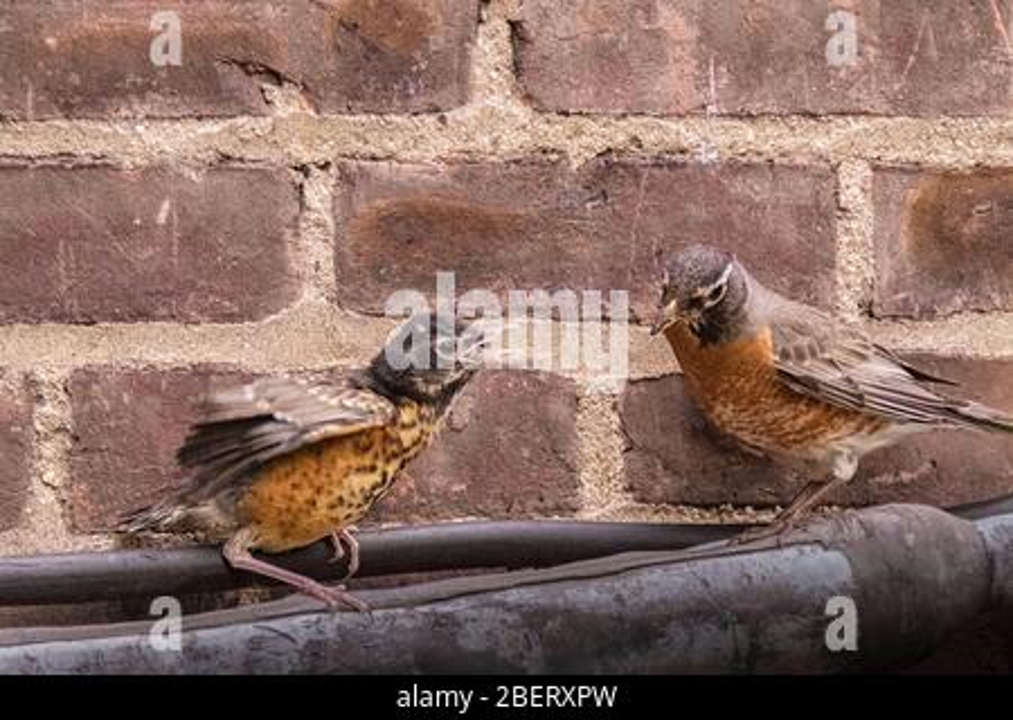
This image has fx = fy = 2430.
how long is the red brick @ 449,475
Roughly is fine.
Roughly 0.20 metres.

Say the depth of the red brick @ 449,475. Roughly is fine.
Roughly 0.98 metres.

